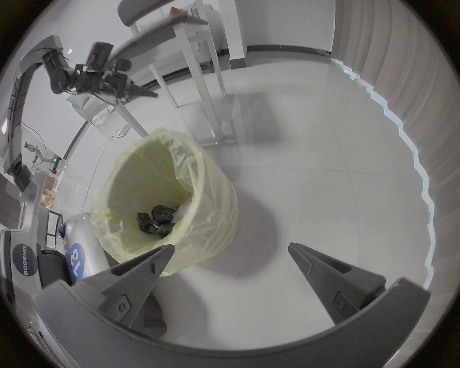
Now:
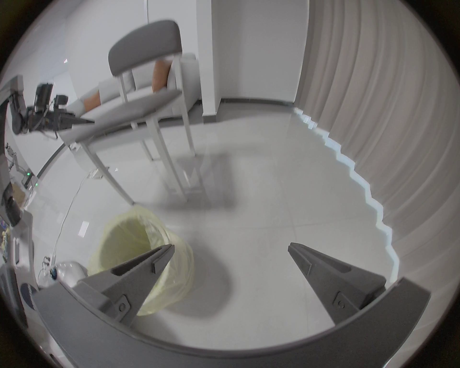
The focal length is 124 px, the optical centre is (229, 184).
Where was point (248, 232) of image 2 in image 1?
[298, 173]
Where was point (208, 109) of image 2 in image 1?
[235, 53]
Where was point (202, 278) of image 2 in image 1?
[240, 227]
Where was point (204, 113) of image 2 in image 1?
[231, 58]
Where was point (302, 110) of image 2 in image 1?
[341, 60]
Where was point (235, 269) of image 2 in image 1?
[284, 217]
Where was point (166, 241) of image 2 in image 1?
[200, 155]
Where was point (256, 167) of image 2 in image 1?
[300, 106]
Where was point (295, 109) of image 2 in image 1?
[333, 59]
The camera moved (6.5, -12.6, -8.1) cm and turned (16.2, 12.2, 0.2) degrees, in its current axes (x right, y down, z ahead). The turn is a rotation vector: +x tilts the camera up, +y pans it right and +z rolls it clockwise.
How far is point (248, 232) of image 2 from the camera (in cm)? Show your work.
Match in image 1: (298, 173)
Lens distortion: too large to triangulate
Depth by eye ≈ 49.9 cm
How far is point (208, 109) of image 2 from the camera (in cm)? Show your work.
Match in image 1: (235, 53)
Lens distortion: too large to triangulate
Depth by eye ≈ 106.7 cm
